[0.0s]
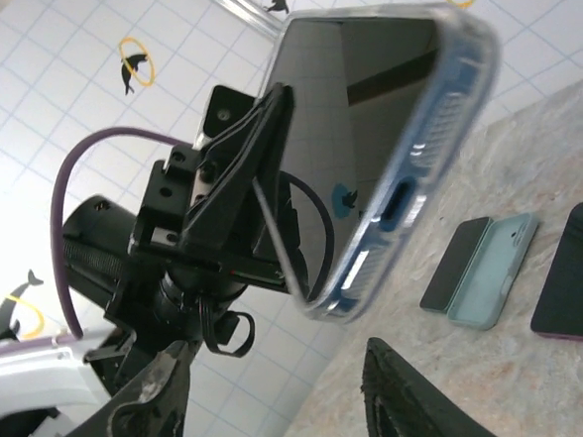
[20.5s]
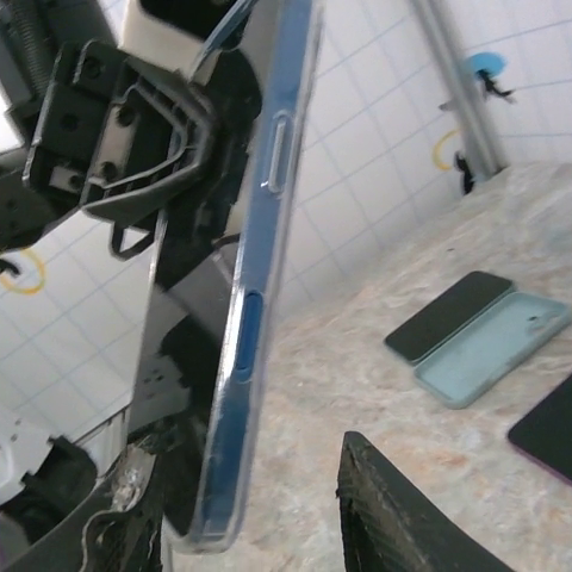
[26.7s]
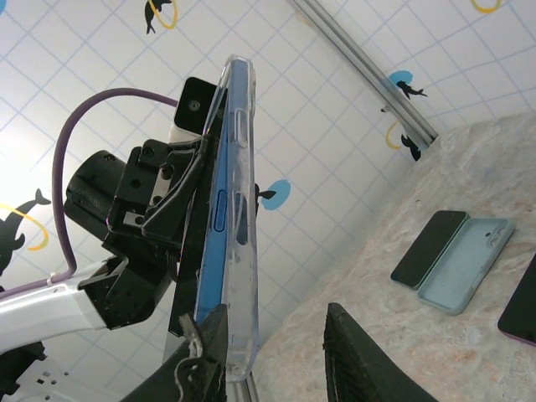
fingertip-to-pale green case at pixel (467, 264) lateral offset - 25.8 centimetres to the right
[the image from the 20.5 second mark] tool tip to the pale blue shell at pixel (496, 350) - 42.8 centimetres
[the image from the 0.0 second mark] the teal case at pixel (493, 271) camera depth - 45.6 centimetres
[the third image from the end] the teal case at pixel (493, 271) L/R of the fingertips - Right
